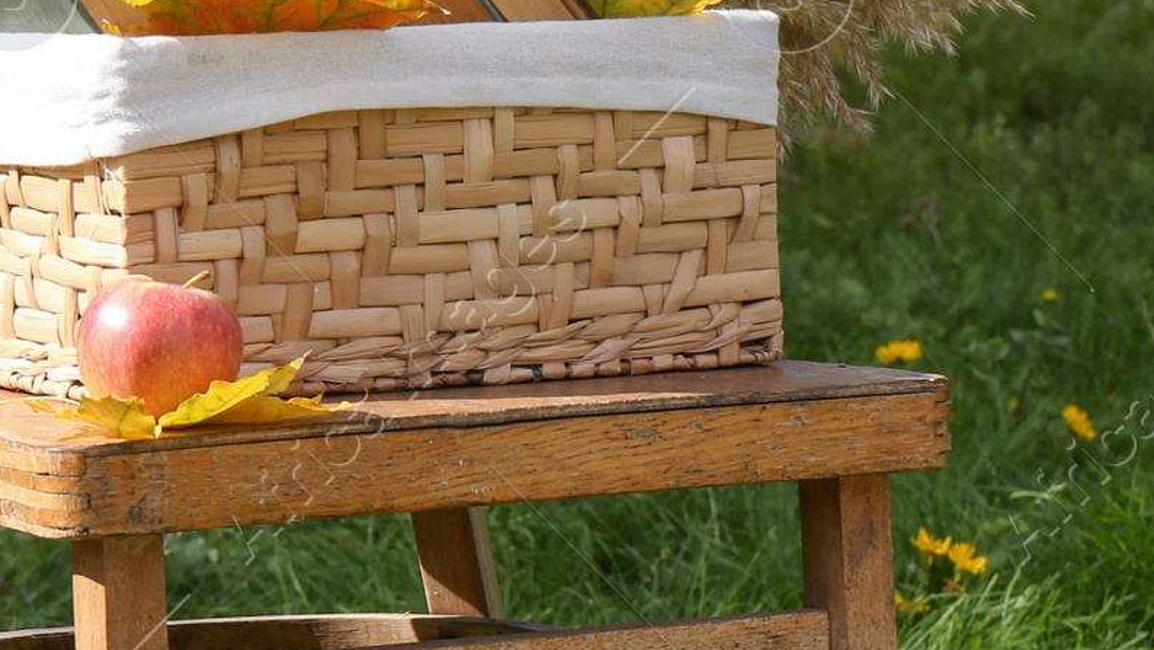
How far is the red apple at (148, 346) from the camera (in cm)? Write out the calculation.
Endpoints: (75, 346), (243, 346)
Real span ≈ 7.0 cm
Span in pixels = 243 - 75 = 168 px
Focal length ≈ 9160 px
Depth = focal length * real span / span in pixels = 9160 * 7.0 / 168 = 381.7 cm
